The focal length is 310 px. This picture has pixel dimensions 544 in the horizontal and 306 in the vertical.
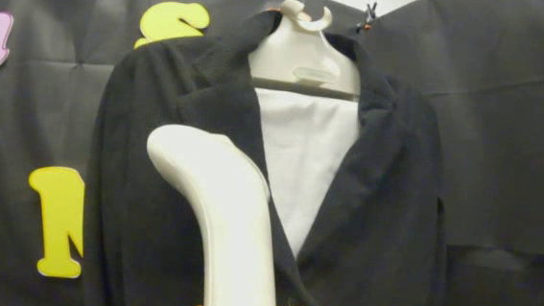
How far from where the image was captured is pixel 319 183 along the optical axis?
28.0cm

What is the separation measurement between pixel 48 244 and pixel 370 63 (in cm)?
74.2

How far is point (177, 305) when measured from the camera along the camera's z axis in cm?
21.1

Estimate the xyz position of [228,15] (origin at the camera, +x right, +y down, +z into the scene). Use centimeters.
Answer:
(-11.2, -45.4, 79.5)

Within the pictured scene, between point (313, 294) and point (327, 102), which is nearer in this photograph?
point (313, 294)

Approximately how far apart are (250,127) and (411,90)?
23.9 centimetres

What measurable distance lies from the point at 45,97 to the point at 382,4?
125.1 centimetres

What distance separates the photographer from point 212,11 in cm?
77.2

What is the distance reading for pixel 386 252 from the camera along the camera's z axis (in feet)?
0.938

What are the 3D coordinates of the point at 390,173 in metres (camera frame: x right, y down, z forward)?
(0.123, 0.021, 0.302)

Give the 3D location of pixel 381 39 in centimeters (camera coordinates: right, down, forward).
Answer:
(35.2, -42.2, 88.3)

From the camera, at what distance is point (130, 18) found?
663 millimetres

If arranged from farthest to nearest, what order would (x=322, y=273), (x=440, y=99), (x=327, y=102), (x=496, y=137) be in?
(x=440, y=99)
(x=496, y=137)
(x=327, y=102)
(x=322, y=273)

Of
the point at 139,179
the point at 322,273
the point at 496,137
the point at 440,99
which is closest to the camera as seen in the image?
the point at 139,179

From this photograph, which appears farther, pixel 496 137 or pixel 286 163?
pixel 496 137

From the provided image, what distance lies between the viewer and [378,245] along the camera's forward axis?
0.934ft

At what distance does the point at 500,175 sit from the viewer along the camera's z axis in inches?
19.08

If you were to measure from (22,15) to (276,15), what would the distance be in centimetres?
69.6

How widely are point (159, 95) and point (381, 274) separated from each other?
29.2 centimetres

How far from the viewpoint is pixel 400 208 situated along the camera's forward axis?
11.92 inches

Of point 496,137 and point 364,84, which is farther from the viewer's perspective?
point 496,137

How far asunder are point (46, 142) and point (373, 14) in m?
1.158

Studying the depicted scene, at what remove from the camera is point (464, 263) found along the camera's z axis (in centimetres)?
51.8
